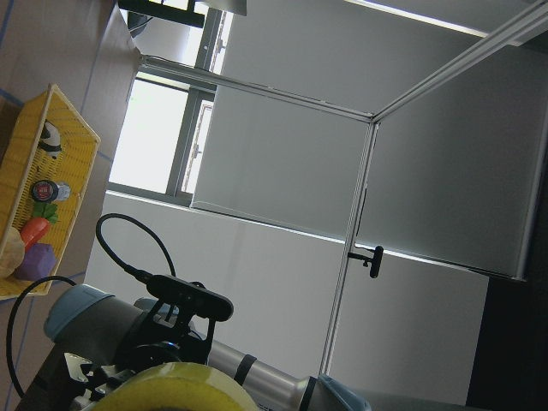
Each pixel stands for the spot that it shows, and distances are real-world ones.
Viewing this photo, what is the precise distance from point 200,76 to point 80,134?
627 mm

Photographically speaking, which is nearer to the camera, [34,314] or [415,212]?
[34,314]

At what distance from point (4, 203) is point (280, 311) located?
207.2cm

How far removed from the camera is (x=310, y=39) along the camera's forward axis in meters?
2.828

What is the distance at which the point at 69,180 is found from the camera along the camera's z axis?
0.951m

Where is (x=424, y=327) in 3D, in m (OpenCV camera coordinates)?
(1.047, 0.839, 2.769)

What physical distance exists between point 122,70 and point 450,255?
8.446ft

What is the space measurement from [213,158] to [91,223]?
143.8 centimetres

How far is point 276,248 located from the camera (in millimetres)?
2581

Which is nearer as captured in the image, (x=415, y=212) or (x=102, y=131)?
(x=102, y=131)

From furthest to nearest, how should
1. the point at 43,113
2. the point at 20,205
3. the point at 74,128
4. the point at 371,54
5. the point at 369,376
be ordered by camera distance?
the point at 371,54 → the point at 369,376 → the point at 74,128 → the point at 20,205 → the point at 43,113

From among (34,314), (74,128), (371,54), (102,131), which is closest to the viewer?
(74,128)

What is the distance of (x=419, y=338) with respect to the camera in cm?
276.0

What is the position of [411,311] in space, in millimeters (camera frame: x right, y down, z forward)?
(952, 722, 2757)

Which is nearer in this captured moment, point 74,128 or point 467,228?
point 74,128

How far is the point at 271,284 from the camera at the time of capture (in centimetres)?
256.8

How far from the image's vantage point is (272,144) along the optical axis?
9.028 ft

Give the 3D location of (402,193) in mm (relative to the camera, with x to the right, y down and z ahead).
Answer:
(931, -103, 2894)

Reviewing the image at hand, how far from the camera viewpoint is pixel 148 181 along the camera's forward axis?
2.823 m

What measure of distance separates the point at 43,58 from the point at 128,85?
61.3 centimetres

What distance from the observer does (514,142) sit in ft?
9.964

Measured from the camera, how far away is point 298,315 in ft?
8.507

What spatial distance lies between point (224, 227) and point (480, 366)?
6.881 feet
